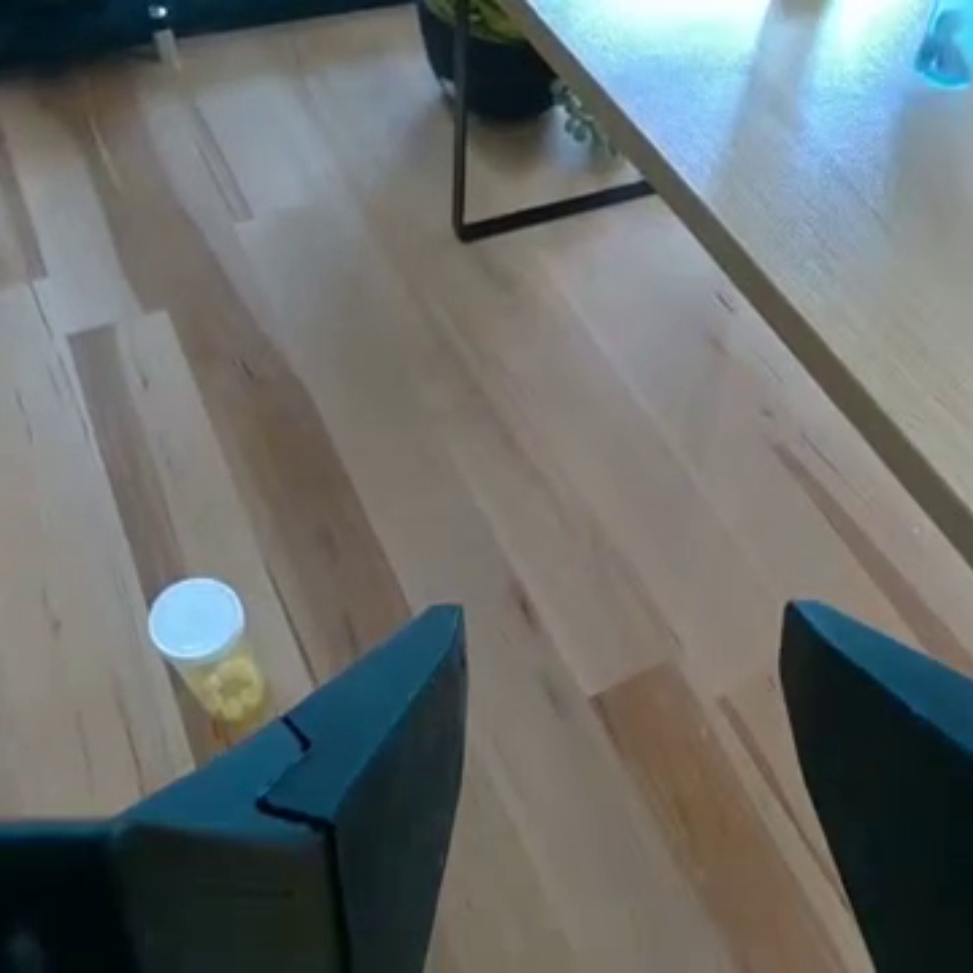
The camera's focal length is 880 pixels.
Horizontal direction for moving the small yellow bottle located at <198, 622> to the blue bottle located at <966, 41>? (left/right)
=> right
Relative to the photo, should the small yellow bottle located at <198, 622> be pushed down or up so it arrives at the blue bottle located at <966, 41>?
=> up
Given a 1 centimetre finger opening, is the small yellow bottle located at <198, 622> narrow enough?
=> no
